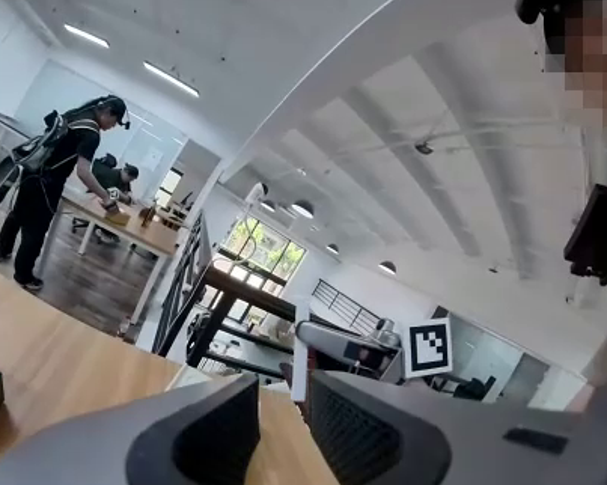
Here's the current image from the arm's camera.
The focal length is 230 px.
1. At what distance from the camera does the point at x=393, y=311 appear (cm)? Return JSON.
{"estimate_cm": 603.9}
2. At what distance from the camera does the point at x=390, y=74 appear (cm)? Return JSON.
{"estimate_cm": 245.4}
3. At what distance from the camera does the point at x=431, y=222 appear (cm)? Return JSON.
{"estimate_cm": 499.3}
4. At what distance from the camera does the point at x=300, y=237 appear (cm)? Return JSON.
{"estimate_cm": 736.8}
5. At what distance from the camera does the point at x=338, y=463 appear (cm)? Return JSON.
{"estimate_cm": 6.7}
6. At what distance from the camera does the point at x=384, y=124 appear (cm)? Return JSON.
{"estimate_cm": 339.3}
